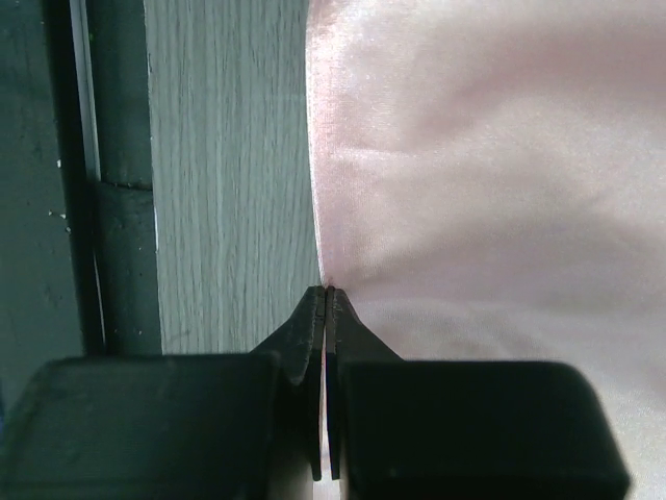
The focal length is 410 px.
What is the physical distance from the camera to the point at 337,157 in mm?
141

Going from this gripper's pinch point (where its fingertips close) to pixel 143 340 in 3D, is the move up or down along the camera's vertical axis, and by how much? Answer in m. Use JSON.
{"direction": "down", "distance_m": 0.025}

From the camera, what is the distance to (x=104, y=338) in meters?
0.20

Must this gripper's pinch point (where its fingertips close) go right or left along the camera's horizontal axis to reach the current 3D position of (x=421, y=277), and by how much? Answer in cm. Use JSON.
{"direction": "right", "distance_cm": 3.4}

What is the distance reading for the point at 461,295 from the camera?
14.5 cm

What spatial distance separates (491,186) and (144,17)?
0.14 metres

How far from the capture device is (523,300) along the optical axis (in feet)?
0.47

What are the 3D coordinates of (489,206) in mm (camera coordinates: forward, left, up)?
(134, -51, 14)

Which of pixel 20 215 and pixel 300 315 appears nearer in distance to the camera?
pixel 300 315

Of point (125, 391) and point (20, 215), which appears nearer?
point (125, 391)

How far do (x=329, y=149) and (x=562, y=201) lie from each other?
7.8 cm

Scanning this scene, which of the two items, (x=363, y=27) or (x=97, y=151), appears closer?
(x=363, y=27)

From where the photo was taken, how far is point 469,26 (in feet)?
0.39

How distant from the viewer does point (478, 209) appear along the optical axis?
135 millimetres

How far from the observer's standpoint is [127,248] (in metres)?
0.18

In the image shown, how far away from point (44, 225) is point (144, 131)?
0.216 ft

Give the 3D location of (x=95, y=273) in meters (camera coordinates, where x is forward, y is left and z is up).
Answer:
(0.186, 0.110, -0.011)

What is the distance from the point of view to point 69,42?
0.15 m

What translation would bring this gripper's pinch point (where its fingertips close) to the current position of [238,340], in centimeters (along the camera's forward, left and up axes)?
(2.4, 3.8, -2.1)

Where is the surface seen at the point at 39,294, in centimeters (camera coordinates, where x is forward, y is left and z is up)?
(18.8, 13.8, -2.1)

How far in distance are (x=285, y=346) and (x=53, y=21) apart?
6.15 inches

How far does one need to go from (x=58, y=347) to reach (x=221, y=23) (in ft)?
0.55

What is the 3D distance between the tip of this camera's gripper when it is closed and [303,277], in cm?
1.5

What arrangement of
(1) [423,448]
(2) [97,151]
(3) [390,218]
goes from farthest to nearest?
(2) [97,151] → (3) [390,218] → (1) [423,448]

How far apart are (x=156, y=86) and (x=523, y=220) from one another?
0.451 ft

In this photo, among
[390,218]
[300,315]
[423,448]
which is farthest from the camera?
[390,218]

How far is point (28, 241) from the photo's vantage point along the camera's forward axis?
0.18 metres
